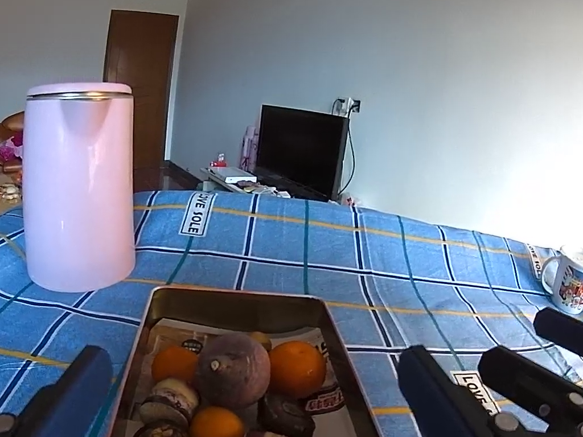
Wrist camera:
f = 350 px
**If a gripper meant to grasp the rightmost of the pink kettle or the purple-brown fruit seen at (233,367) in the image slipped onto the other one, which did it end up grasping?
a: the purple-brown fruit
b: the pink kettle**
b

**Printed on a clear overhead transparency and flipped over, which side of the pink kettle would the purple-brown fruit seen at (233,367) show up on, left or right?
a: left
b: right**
a

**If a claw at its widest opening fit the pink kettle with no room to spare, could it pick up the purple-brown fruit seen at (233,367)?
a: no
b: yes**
b

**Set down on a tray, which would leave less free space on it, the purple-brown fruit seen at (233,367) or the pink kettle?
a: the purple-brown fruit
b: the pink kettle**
b

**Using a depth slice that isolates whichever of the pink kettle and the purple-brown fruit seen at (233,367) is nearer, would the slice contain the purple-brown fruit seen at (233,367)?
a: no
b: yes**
b

